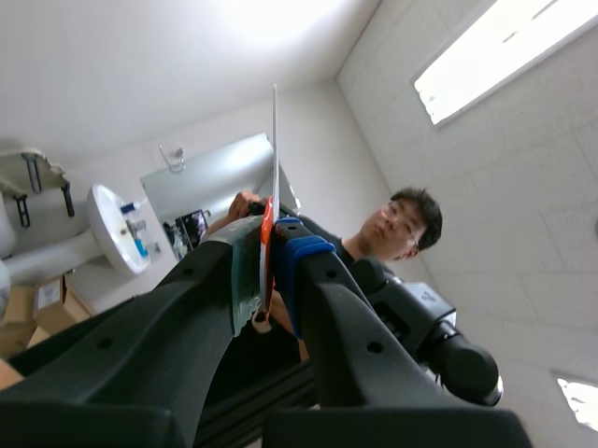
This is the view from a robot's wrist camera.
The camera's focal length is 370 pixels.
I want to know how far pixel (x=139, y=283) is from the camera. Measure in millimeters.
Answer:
2152
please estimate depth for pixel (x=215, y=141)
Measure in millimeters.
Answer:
2337
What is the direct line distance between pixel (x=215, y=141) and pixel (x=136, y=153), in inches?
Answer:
19.4
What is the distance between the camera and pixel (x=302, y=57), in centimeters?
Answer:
204.8
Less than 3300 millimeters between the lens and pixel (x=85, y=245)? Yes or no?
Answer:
yes
